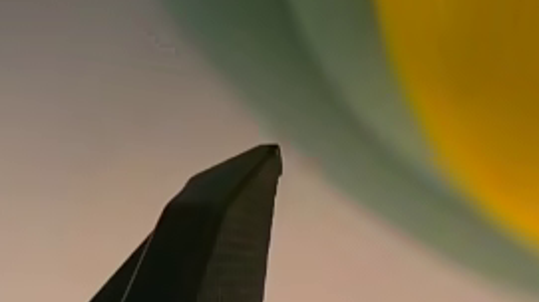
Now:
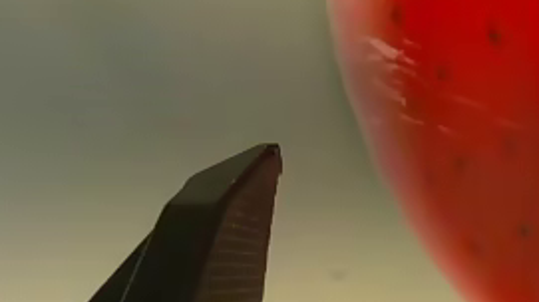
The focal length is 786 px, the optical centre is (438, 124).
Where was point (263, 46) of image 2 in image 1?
out of view
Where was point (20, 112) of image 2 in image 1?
out of view
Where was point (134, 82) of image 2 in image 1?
out of view
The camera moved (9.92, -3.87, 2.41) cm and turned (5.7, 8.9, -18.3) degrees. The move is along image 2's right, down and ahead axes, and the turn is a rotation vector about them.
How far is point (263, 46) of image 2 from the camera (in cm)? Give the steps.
In image 1: out of view, so can't triangulate
Depth by eye ≈ 16.5 cm
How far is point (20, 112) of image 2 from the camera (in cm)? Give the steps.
In image 1: out of view, so can't triangulate
Depth by eye ≈ 15.6 cm
